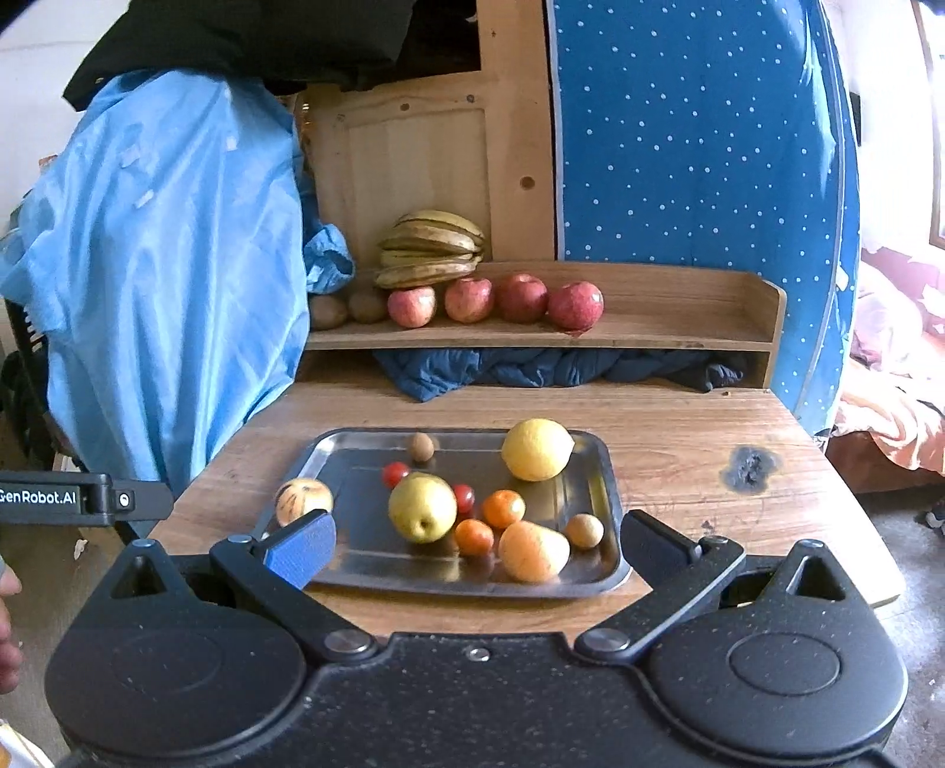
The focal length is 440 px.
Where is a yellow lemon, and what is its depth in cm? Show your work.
Pixel: (536, 449)
Edges: (506, 437), (567, 462)
Apparent size = sqrt((567 - 506)**2 + (462 - 437)**2) = 66 px
Actual size ~ 6.0 cm
Distance = focal length * actual size / apparent size = 440 * 6.0 / 66 = 40.0 cm
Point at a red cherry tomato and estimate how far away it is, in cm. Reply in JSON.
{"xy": [464, 494], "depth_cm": 37.0}
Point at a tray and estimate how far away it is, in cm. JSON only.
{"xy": [372, 558], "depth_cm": 34.3}
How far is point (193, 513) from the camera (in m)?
0.388
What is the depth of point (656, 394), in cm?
52.3
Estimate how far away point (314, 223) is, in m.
0.590
